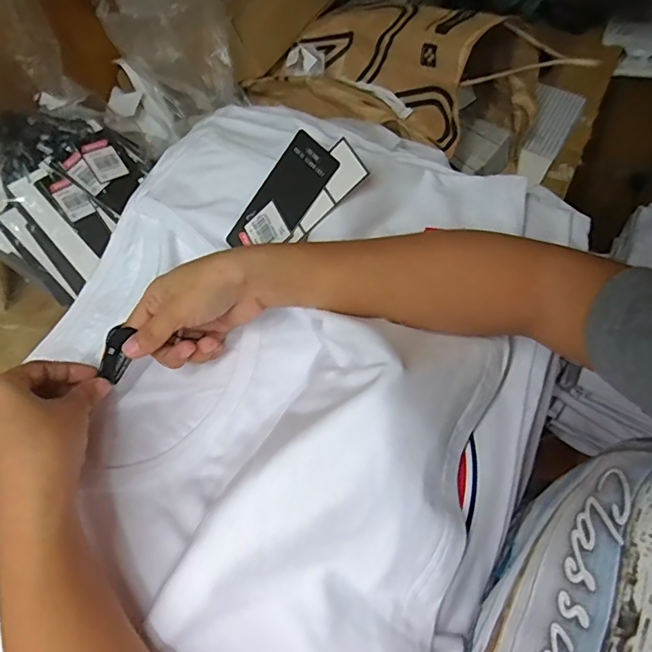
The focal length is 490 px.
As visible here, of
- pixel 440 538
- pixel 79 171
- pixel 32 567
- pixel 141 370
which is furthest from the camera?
pixel 79 171

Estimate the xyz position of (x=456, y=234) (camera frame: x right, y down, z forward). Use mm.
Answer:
(91, -64, 335)

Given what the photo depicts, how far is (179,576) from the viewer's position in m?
0.273

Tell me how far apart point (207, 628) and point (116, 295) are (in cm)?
25.1

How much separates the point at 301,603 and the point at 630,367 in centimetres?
22.3

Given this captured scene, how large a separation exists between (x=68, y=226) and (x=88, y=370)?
237mm

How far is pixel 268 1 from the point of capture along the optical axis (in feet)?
2.043

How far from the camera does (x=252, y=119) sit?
439 millimetres

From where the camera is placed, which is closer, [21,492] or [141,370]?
[21,492]

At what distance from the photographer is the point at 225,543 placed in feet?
0.909

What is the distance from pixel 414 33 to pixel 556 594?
0.504 meters

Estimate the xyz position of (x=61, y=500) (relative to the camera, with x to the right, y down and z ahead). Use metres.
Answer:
(-0.129, 0.085, 0.252)

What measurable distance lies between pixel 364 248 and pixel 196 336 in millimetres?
143

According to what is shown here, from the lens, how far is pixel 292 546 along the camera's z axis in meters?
0.281

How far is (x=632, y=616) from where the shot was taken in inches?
8.14

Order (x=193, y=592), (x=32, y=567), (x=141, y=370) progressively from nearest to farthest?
(x=32, y=567) → (x=193, y=592) → (x=141, y=370)

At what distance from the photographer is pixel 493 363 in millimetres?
354

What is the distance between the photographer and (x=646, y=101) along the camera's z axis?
3.001 ft

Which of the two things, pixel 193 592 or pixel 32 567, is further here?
pixel 193 592

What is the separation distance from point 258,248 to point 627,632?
0.279 metres

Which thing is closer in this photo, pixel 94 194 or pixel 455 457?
pixel 455 457

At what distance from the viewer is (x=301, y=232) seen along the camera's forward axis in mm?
372

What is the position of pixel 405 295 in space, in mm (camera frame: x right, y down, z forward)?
(54, -21, 329)
